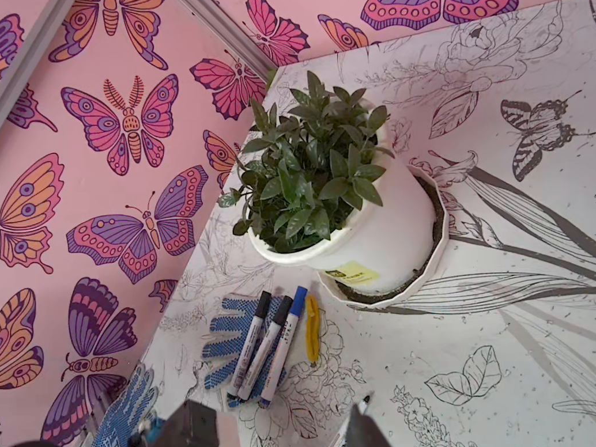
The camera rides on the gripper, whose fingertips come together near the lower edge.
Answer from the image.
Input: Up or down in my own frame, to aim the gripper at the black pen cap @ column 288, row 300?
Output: down
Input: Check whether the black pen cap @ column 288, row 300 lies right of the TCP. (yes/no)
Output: Yes
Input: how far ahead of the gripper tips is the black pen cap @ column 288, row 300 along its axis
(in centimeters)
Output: 33.5
